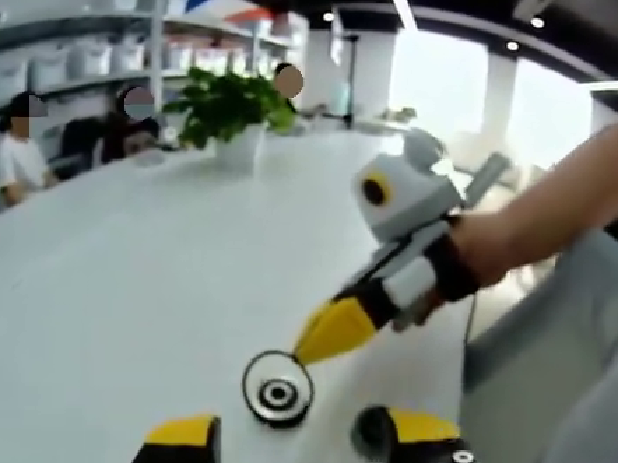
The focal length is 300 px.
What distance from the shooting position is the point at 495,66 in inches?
143.79

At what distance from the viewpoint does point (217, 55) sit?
264.8cm

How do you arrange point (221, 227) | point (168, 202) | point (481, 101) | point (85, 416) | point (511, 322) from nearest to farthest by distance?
point (85, 416)
point (511, 322)
point (221, 227)
point (168, 202)
point (481, 101)

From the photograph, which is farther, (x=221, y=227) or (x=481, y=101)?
(x=481, y=101)

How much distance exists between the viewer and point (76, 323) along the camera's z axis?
0.250 meters

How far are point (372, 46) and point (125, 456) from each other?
5.529m

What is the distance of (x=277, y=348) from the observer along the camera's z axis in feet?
0.845

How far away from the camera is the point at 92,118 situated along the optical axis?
62.01 inches

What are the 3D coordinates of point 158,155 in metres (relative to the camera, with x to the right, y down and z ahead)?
(-0.505, -0.276, 0.906)

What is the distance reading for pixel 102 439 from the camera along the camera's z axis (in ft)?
0.475

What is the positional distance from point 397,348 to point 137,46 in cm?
254.8

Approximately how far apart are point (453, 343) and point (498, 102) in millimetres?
5147

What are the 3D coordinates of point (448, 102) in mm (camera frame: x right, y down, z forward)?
(2238, -2167, 4153)

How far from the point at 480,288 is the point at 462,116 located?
16.263 ft

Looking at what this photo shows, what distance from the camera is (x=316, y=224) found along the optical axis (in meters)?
0.509

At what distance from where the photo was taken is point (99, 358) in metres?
0.216

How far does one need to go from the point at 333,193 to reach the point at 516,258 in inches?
18.80

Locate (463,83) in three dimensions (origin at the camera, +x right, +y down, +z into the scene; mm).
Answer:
(2497, -2519, 3965)

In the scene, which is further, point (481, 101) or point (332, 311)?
point (481, 101)

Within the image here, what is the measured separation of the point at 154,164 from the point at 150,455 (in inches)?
39.66

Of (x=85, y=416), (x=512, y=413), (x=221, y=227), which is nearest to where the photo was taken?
(x=85, y=416)

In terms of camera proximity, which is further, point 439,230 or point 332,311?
point 439,230

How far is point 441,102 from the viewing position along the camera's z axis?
4194mm
